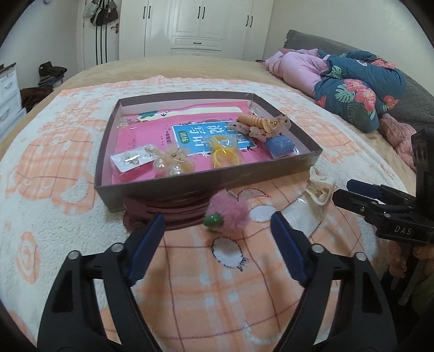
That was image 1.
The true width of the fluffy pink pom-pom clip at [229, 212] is 35 millimeters.
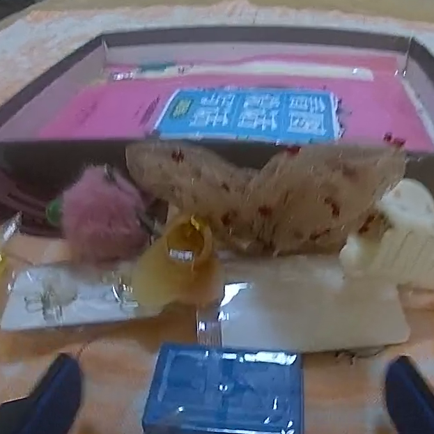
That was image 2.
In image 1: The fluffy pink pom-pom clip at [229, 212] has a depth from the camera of 123 millimeters.
